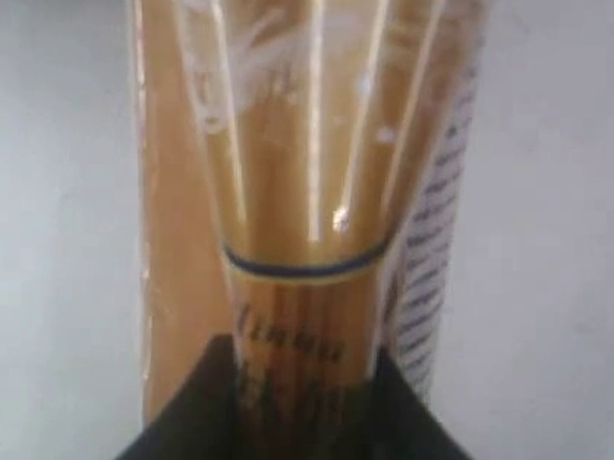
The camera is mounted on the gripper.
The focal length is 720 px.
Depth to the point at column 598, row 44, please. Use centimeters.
16.6

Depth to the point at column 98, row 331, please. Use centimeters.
20.7

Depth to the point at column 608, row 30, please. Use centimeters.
16.5

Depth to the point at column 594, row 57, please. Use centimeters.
16.7

